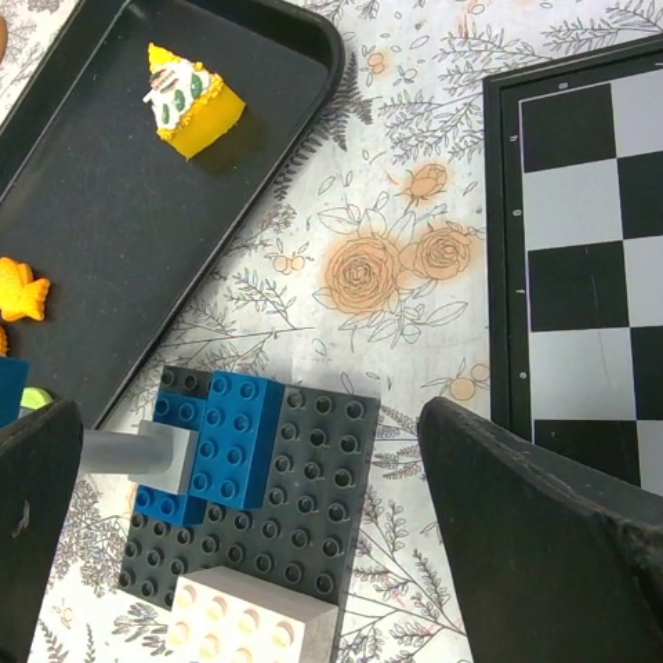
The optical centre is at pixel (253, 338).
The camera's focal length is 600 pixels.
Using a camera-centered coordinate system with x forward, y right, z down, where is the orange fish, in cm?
(41.2, -16.3, -2.9)
